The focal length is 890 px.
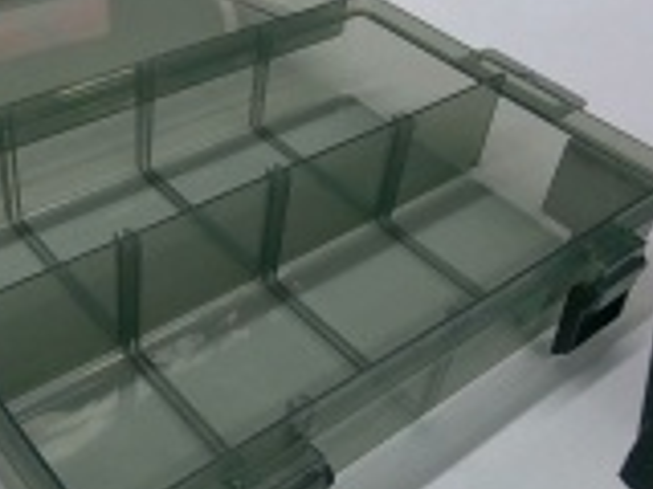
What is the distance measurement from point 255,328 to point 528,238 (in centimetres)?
10.2

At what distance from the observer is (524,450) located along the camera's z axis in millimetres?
234

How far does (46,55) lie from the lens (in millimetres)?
332

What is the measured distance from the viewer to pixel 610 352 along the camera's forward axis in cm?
26.8

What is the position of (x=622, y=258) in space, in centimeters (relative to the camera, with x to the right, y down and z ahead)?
(7.7, 0.4, 24.4)

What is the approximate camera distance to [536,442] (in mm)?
237

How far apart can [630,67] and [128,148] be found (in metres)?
0.234

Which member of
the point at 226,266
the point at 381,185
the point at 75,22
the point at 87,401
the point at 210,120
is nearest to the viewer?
the point at 87,401

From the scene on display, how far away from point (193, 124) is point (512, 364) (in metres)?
0.131

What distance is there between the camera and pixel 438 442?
0.231 m

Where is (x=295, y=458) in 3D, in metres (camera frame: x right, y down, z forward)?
(-0.007, 0.043, 0.178)

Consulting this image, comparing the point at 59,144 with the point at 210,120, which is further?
the point at 210,120

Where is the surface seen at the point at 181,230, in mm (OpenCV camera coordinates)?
(-37, -4, 223)

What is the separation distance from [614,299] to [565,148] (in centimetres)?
5.6

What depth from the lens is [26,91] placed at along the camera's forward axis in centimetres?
31.1

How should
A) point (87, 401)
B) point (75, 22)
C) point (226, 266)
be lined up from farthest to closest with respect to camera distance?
point (75, 22) → point (226, 266) → point (87, 401)

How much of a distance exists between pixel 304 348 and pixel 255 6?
19.1 centimetres

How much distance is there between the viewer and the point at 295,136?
0.321 metres

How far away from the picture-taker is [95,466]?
0.672ft

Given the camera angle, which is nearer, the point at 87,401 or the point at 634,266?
the point at 87,401

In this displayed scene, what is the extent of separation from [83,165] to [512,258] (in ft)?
0.454

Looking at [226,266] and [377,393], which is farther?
[226,266]

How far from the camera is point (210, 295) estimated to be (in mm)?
248
